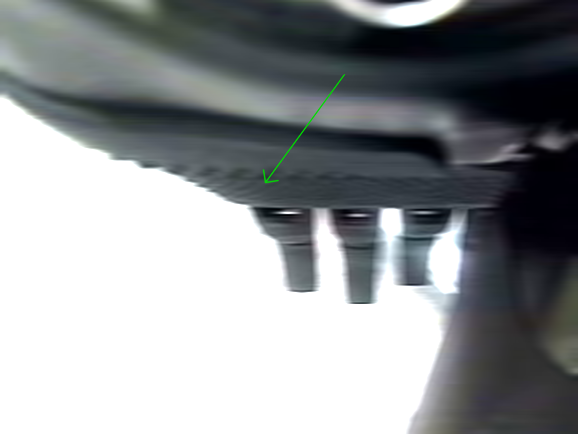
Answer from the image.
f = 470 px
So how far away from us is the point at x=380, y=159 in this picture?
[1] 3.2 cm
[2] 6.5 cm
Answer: [2] 6.5 cm
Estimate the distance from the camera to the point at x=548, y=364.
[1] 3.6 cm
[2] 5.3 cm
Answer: [2] 5.3 cm
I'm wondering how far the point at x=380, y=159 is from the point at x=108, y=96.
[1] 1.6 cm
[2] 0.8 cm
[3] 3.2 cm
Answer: [3] 3.2 cm
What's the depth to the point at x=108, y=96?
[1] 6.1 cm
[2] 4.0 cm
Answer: [1] 6.1 cm
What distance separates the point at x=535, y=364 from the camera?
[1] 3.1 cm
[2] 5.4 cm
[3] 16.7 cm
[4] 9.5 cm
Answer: [2] 5.4 cm
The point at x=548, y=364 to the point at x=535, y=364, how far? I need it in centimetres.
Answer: 0.2 cm
